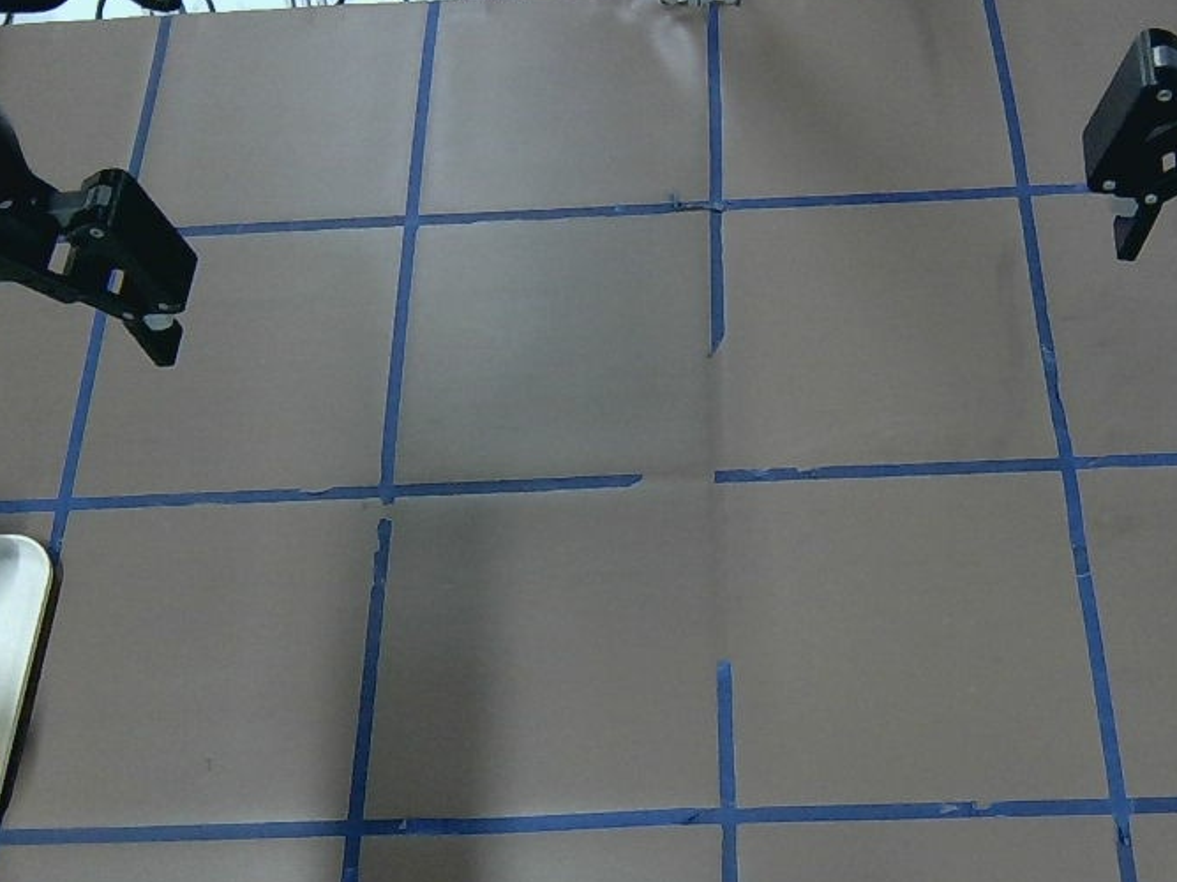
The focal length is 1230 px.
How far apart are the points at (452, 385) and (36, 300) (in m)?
0.357
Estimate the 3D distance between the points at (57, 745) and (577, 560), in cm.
37.0
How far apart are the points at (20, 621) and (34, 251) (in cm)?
48.0
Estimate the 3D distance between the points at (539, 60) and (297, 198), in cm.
23.5
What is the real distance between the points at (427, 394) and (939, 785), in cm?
46.4
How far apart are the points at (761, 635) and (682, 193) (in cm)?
37.3
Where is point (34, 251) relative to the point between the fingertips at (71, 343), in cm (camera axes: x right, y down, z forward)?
2.6, -2.6, -8.0
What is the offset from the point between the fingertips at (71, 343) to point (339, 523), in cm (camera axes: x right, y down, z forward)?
2.6, 8.8, 33.0
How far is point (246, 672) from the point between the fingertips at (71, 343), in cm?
34.3
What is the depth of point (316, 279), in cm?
97.9
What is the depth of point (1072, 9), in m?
1.042
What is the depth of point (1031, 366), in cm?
90.6
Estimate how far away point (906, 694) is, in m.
0.809
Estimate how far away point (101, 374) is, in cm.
94.8
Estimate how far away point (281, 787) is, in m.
0.807
